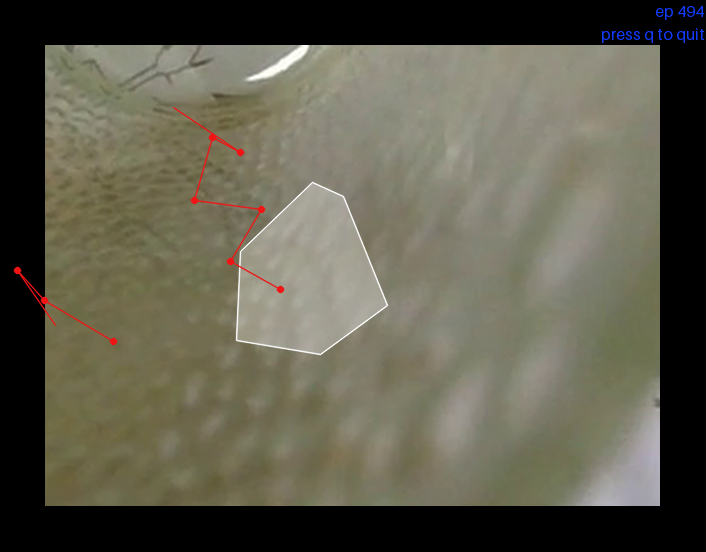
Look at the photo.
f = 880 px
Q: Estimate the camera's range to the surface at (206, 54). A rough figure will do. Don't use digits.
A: Thirteen centimetres
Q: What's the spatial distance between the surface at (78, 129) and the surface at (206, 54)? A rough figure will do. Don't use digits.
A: Two centimetres
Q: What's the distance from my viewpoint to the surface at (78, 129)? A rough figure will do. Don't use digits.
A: Thirteen centimetres
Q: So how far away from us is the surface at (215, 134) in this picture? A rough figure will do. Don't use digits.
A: Thirteen centimetres
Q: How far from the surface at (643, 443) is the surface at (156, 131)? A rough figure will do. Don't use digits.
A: Nine centimetres
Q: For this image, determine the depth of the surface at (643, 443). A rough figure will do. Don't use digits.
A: Fourteen centimetres
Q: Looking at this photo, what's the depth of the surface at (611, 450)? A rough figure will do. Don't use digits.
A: Fourteen centimetres
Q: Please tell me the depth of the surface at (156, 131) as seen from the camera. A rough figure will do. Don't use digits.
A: Thirteen centimetres
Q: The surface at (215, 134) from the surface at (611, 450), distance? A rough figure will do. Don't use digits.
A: Eight centimetres
